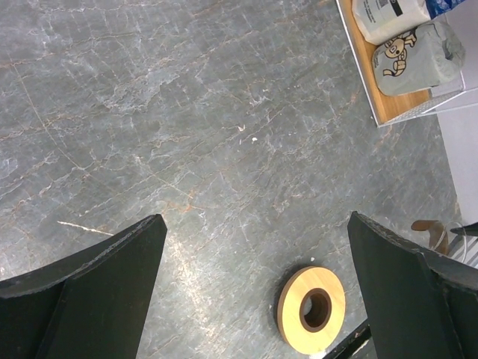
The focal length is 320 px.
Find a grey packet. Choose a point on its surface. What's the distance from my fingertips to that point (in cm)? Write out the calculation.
Where the fingertips would meet: at (255, 220), depth ≈ 14.9 cm
Grey packet: at (418, 59), depth ≈ 51.9 cm
Ahead = object depth - fingertip depth = 51.9 - 14.9 = 37.0 cm
Right of the fingertips ≈ 25.9 cm
Down from the fingertips ≈ -21.4 cm
Straight-line distance = sqrt(ahead^2 + right^2 + down^2) = sqrt(37.0^2 + 25.9^2 + (-21.4)^2) = 50.0 cm
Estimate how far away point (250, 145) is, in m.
0.45
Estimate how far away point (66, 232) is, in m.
0.32
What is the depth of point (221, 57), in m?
0.43
